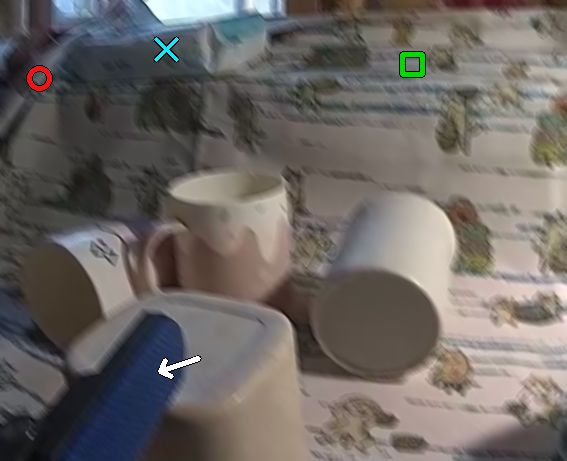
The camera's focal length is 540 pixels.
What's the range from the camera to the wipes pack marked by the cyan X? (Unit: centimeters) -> Around 50.6cm.
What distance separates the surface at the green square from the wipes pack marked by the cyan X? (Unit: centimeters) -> Around 24.7cm.
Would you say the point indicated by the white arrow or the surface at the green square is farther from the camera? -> The surface at the green square.
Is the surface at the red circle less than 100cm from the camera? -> Yes.
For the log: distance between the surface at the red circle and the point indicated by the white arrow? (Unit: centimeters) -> Around 58.3cm.
